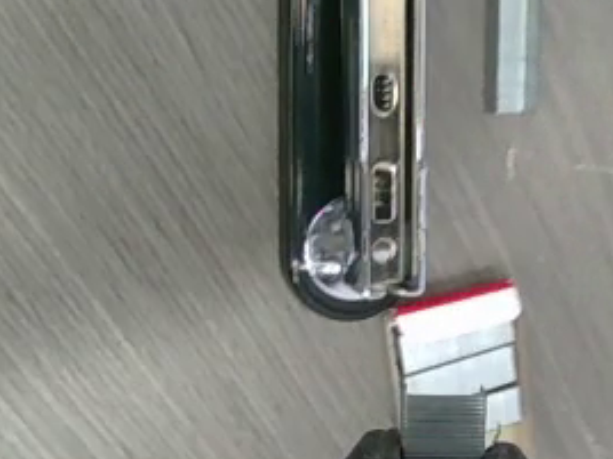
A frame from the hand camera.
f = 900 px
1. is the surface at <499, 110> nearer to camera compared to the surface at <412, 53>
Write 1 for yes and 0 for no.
0
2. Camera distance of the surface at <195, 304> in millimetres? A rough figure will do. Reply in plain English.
In camera coordinates, the surface at <195, 304> has a depth of 238 millimeters.
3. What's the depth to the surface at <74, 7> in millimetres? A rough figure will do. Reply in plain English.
From where the picture was taken, the surface at <74, 7> is about 218 millimeters away.
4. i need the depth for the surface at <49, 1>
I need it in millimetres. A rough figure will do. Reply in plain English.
The distance between the camera and the surface at <49, 1> comes out to 217 millimeters.
